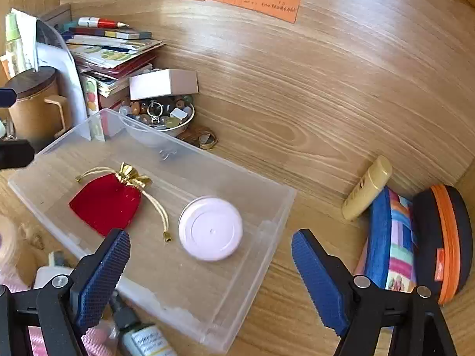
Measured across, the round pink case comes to 2.4 inches.
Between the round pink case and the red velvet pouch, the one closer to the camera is the round pink case.
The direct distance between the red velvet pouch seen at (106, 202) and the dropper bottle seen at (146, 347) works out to 6.5 inches.
